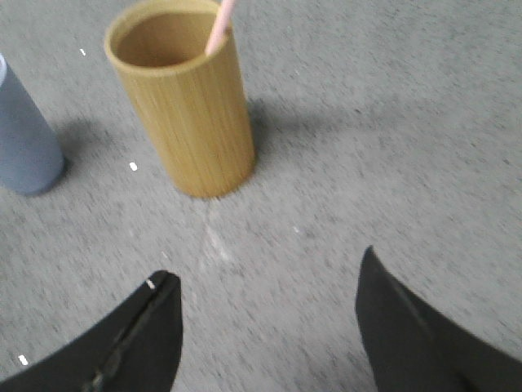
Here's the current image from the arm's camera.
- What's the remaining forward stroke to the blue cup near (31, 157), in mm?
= 220
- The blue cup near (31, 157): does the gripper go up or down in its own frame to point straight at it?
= down
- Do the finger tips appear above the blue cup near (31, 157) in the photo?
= Nope.
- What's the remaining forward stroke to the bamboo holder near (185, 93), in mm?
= 151
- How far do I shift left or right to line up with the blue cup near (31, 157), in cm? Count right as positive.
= -19.1
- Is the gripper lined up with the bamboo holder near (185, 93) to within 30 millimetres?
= Nope.
